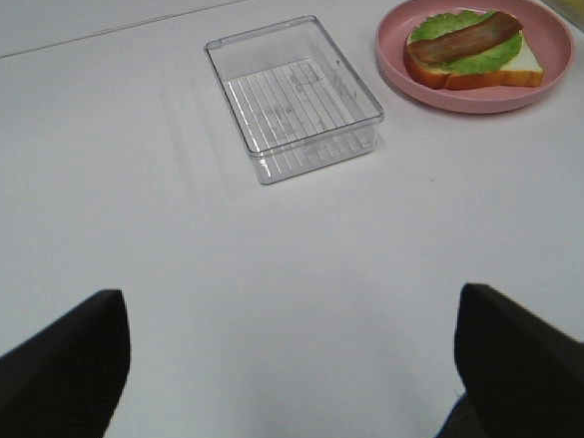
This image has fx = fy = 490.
The spot at (x=152, y=123) has a depth from the camera of 53.5 centimeters.
The distance from the camera to the spot at (x=520, y=144) comes out to 48.0 centimeters.
The spot at (x=546, y=29) has a depth from the camera of 55.0 centimeters.
By my estimate, the spot at (x=275, y=357) is 37.0 centimeters from the camera.
In this photo, of the spot at (x=51, y=122) and the spot at (x=491, y=269), the more distant one is the spot at (x=51, y=122).
The scene depth at the spot at (x=146, y=209) is 46.3 centimeters.
Measured point to point, the spot at (x=491, y=269) and the spot at (x=520, y=144) are 15.2 centimeters apart.
